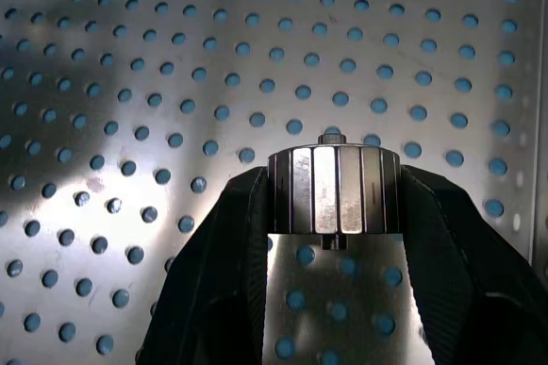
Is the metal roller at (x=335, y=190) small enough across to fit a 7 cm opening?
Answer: yes
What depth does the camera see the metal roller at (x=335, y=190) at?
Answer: 0.09 m
